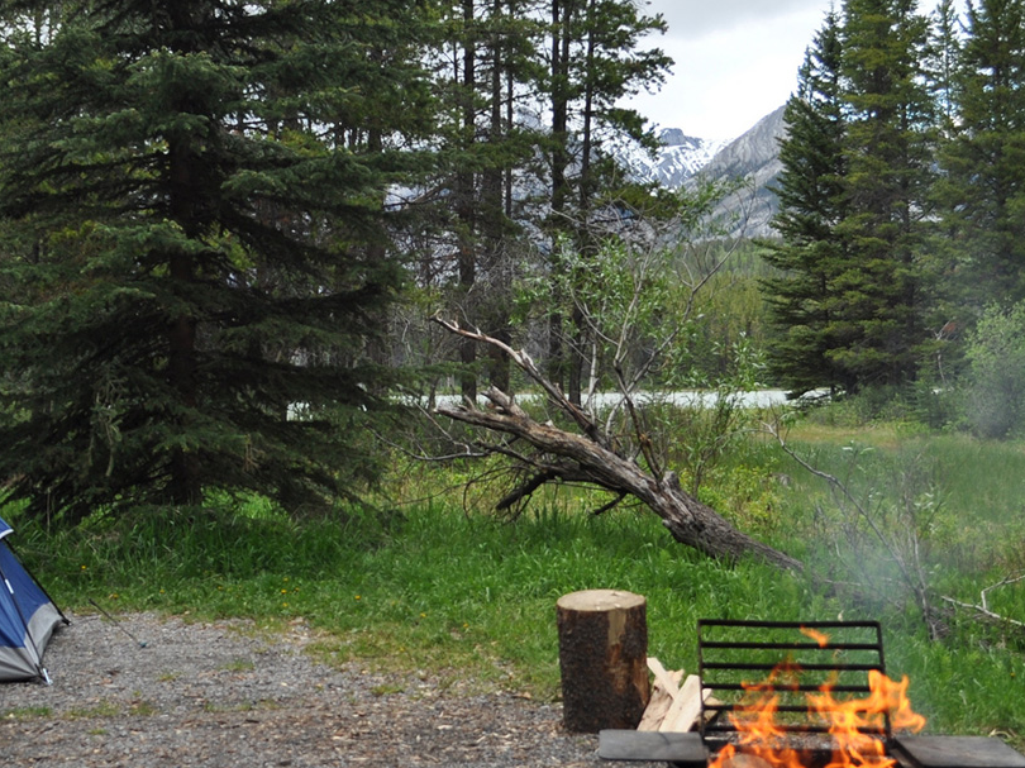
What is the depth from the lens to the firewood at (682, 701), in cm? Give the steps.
Edges: (696, 675), (667, 732)
Real size parallel to the image plane ≈ 28.3 cm
Size in the image = sqrt((696 - 667)^2 + (732 - 675)^2) = 64 px
Focal length ≈ 1180 px
Depth = focal length * real size / size in the image = 1180 * 28.3 / 64 = 521.8 cm
